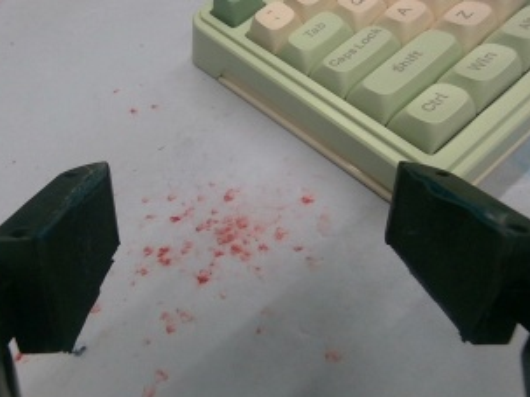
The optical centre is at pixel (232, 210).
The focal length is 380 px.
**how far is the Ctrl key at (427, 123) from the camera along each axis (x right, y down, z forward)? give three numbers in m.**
0.061, -0.027, 0.119

